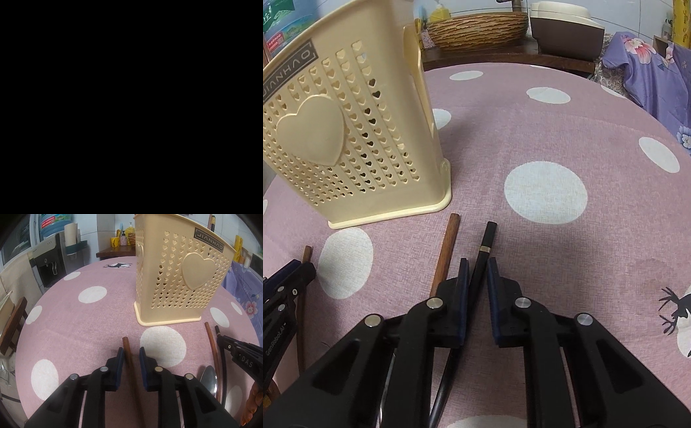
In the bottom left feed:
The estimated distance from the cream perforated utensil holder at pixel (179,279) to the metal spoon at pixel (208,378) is 127 millimetres.
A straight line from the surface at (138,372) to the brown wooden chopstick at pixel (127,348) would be 34 millimetres long.
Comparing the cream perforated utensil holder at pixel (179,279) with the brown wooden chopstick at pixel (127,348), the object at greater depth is the brown wooden chopstick.
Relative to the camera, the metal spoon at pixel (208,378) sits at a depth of 85 millimetres.
